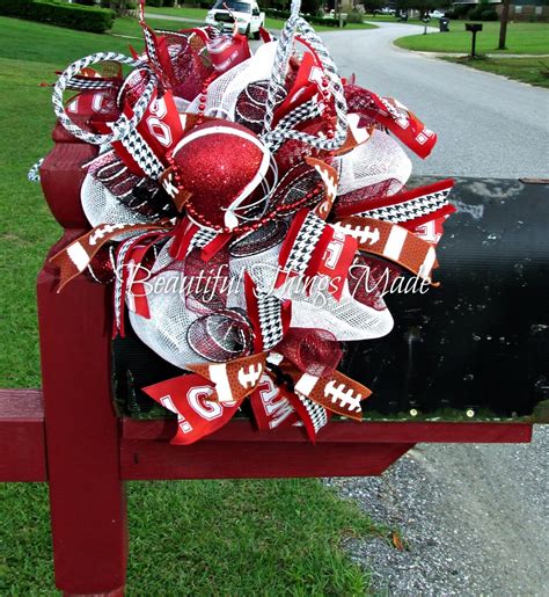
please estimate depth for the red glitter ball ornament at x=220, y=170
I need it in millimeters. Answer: 1328
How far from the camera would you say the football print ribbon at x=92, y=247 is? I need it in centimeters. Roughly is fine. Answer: 139
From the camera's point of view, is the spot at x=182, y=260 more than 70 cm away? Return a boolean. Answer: true
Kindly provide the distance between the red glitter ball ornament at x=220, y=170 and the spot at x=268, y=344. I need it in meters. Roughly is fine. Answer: 0.22
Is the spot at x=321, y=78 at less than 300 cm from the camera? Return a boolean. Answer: true
